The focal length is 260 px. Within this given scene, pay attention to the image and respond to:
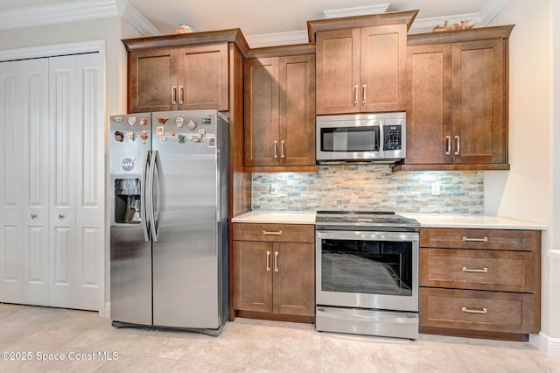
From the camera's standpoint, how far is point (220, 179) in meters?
2.21

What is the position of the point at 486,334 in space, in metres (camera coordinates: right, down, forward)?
(1.65, 1.18, 2.10)

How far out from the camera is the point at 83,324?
7.76 ft

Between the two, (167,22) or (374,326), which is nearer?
(374,326)

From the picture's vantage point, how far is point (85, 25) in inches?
101

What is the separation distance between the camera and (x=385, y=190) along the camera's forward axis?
110 inches

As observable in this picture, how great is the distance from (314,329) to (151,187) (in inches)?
71.5

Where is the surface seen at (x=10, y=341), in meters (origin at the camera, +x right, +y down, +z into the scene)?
(-2.15, 1.23, 2.10)

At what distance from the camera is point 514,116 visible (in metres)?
2.27

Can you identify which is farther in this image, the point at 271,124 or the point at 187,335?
the point at 271,124

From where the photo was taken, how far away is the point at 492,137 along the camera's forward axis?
7.76ft

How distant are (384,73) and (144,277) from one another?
2755 millimetres

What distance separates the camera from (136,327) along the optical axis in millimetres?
2307

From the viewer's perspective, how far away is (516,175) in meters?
2.25

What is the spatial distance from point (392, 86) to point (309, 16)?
1.12 m

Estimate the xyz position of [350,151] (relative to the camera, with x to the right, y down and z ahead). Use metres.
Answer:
(0.64, -0.32, 2.41)

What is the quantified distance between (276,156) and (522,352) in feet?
8.13

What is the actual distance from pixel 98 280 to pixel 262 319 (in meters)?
1.63

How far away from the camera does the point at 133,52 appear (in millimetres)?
2605

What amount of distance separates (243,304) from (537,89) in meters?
2.95

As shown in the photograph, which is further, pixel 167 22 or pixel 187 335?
pixel 167 22
